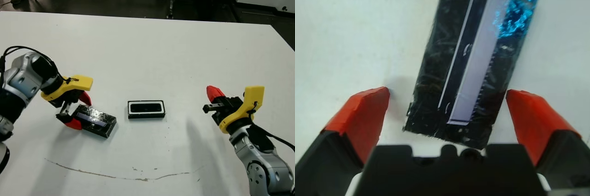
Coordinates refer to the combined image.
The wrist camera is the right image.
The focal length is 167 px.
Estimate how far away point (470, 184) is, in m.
0.05
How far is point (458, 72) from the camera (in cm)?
10.0
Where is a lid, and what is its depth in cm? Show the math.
Location: (475, 58)
Edges: (429, 38), (514, 63)
Size in the image = sqrt((514 - 429)**2 + (63 - 38)**2) = 89 px
Actual size ~ 5.4 cm
Depth = focal length * actual size / size in the image = 167 * 5.4 / 89 = 10.1 cm
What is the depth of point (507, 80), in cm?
10.5
